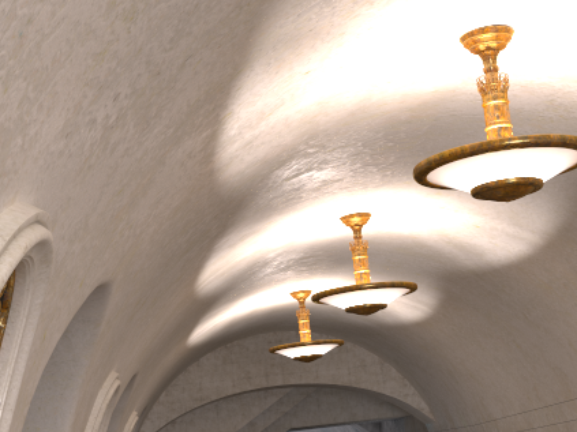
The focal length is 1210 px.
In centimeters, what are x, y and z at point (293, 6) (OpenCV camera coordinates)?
(3, -88, 514)

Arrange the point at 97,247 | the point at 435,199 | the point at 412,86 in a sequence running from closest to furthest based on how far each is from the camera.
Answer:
1. the point at 97,247
2. the point at 412,86
3. the point at 435,199

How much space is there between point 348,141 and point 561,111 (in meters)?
1.48

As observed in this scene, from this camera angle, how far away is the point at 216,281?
1209cm

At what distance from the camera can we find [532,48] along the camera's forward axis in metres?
7.07

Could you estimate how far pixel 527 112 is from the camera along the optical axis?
27.1 ft

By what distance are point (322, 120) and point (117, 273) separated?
5.68ft

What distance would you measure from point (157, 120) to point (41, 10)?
2110 mm

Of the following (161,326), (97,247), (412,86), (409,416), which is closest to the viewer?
(97,247)

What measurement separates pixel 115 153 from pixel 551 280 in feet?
26.2

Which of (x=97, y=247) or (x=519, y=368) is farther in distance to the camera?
(x=519, y=368)

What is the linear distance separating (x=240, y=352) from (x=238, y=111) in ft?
48.5

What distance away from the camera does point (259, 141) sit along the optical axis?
722cm

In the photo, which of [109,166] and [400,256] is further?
[400,256]

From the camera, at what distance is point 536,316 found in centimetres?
1316

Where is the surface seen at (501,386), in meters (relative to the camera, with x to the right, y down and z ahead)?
(2.88, 2.30, 16.12)

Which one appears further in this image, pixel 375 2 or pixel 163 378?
pixel 163 378

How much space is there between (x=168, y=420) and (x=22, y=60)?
58.4 ft

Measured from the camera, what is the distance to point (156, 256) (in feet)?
25.6

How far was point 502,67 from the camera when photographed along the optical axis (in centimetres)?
739

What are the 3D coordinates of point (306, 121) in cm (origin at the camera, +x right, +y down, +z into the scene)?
(11, -57, 746)

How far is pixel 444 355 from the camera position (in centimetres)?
1752

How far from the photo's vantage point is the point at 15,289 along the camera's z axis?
13.0ft
